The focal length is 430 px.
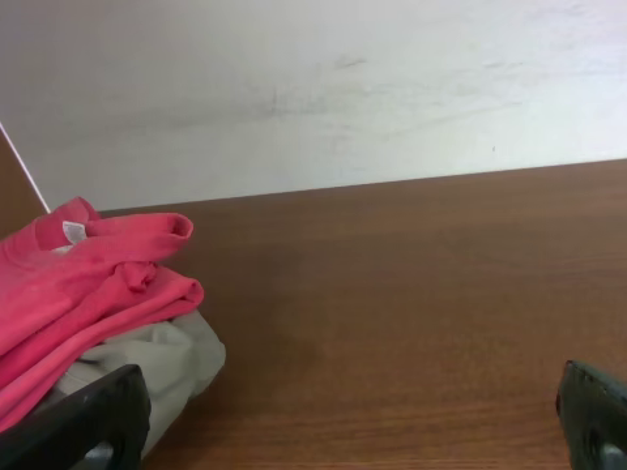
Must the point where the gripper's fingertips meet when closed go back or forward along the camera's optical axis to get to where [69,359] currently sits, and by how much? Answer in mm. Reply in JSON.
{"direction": "forward", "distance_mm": 180}

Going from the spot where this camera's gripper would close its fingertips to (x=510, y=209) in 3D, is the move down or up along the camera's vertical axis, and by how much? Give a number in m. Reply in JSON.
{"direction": "up", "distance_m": 0.065}

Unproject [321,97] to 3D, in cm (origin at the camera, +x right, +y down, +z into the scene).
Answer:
(1.2, -18.1, 55.9)

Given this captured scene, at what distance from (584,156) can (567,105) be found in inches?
3.05

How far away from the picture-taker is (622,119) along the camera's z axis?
505 millimetres

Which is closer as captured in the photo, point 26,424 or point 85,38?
point 26,424

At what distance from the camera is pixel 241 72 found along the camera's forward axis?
56.1 centimetres

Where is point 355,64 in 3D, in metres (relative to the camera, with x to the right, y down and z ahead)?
(0.054, -0.215, 0.531)

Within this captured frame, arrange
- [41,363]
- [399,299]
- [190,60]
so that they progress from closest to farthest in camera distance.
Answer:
[41,363] → [399,299] → [190,60]

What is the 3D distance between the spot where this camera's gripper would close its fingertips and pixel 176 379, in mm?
194

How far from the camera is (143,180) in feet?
2.18

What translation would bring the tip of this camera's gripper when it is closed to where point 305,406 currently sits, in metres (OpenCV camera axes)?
(-0.014, 0.088, 0.207)

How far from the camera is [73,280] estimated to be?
30.2 cm

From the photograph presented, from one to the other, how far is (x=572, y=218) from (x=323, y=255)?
28.1 centimetres

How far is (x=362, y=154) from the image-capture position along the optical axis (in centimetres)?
58.8

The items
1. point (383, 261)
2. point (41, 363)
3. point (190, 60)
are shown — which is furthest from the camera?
point (190, 60)

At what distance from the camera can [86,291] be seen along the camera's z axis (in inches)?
11.88

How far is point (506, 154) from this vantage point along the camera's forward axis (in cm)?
55.3

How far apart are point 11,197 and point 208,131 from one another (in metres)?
0.31

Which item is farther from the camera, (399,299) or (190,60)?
(190,60)

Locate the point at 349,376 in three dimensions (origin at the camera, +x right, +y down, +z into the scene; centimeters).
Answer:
(2.8, 10.7, 31.8)

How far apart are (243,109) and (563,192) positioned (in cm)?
42.9

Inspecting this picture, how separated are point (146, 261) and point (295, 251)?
193 mm

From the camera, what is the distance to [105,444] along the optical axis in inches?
3.36

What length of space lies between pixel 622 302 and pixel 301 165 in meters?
0.42

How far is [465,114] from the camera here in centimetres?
53.7
